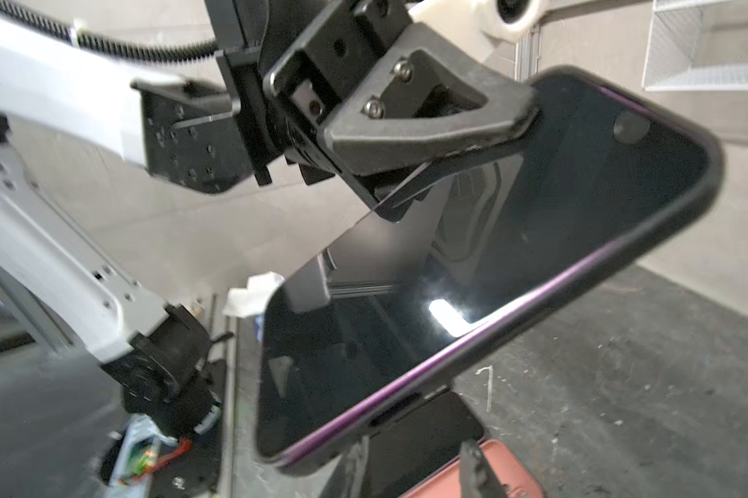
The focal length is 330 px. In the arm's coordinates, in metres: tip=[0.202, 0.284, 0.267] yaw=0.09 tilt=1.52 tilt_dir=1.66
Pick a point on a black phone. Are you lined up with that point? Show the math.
Black phone: at (519, 220)
Where the gripper would land, going straight down: (419, 454)
Error right in the image ~ 0.033 m
Error up in the image ~ 0.030 m
Image right, in the arm's axes = (cos(yaw), sin(yaw)) = (cos(0.09), sin(0.09)) = (0.996, 0.090)
Image up, in the arm's axes = (-sin(yaw), cos(yaw)) = (-0.090, 0.996)
Move = error right * image right + error up * image up = 0.033 * (0.996, 0.090) + 0.030 * (-0.090, 0.996) = (0.030, 0.033) m
Target = tip + move = (0.202, 0.284) + (0.030, 0.033) = (0.232, 0.317) m
Length of the move = sqrt(0.030**2 + 0.033**2) = 0.045 m
Lined up (within 0.02 m)? 0.045 >= 0.02, so no
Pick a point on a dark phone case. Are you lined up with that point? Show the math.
Dark phone case: at (616, 254)
Where the gripper would land, going straight down: (419, 454)
Error right in the image ~ 0.049 m
Error up in the image ~ 0.009 m
Image right, in the arm's axes = (cos(yaw), sin(yaw)) = (cos(0.09), sin(0.09)) = (0.996, 0.090)
Image up, in the arm's axes = (-sin(yaw), cos(yaw)) = (-0.090, 0.996)
Move = error right * image right + error up * image up = 0.049 * (0.996, 0.090) + 0.009 * (-0.090, 0.996) = (0.048, 0.013) m
Target = tip + move = (0.202, 0.284) + (0.048, 0.013) = (0.250, 0.297) m
Length of the move = sqrt(0.048**2 + 0.013**2) = 0.050 m
Lined up (within 0.02 m)? 0.050 >= 0.02, so no
